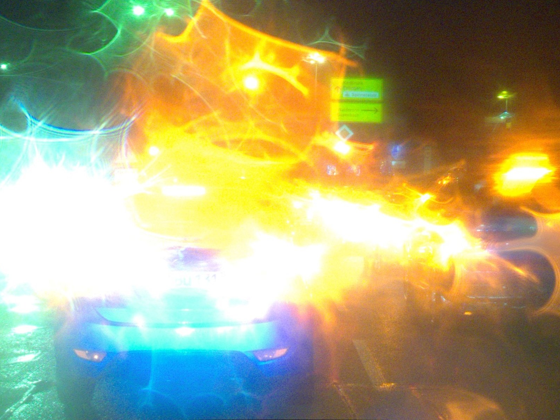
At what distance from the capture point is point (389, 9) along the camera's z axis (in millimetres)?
51828

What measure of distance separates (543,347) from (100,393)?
17.7 ft

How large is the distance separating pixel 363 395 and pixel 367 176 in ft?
144

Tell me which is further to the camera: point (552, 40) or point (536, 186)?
point (552, 40)

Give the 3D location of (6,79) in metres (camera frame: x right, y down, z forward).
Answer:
(-4.01, -1.89, 17.53)

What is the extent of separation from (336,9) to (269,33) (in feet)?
10.0

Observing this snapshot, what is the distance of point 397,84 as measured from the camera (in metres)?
52.2

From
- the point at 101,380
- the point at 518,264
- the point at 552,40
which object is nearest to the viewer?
the point at 101,380

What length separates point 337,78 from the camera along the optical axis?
171 ft

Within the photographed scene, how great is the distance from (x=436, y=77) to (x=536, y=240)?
134ft

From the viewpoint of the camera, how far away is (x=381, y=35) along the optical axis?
51.9 meters

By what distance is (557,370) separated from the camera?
32.8ft

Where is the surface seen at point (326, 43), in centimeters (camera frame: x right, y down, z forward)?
(204, -718, 5205)

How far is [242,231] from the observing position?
7.70 meters

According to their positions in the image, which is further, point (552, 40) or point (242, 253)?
point (552, 40)

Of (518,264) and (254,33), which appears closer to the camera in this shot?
(518,264)

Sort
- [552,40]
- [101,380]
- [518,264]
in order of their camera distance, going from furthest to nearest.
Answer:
[552,40] → [518,264] → [101,380]

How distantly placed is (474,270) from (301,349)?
451 centimetres

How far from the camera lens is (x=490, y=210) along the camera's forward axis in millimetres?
11869

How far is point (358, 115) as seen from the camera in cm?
5223

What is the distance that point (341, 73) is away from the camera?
52141 mm

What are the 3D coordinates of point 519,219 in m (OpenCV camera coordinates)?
(2.36, 0.09, 11.83)

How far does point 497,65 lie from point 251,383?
45473mm
